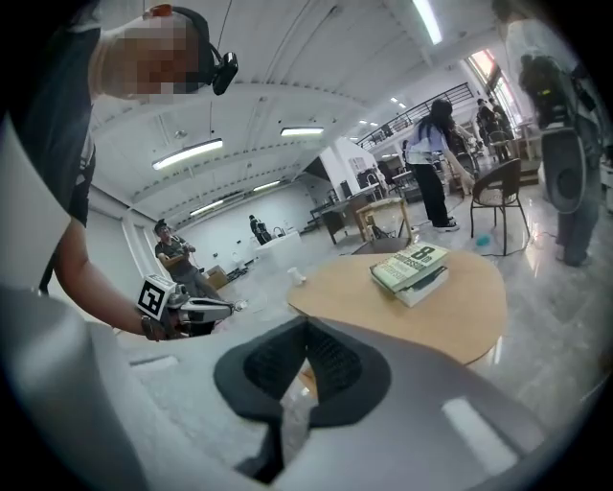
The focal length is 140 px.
Distance of the spot at pixel <235, 325> from the lens in m? A rough figure will do. Leave out the unit.
Answer:
1.6
Could you check if the spot at pixel <274, 136> is closer to the camera than 7 m?
Answer:
yes
The spot at pixel <349, 200> is how far from the camera in m? A rough figure will do. Leave out the unit.
Answer:
2.2
Is the spot at pixel <418, 335> nearer to the point the photo was taken from than the spot at pixel <264, 319>?
Answer:
yes
Tell me the distance from the viewpoint to the spot at pixel <197, 173>. Report lengths in m. A rough figure will do. Leave out the unit.
Answer:
2.6
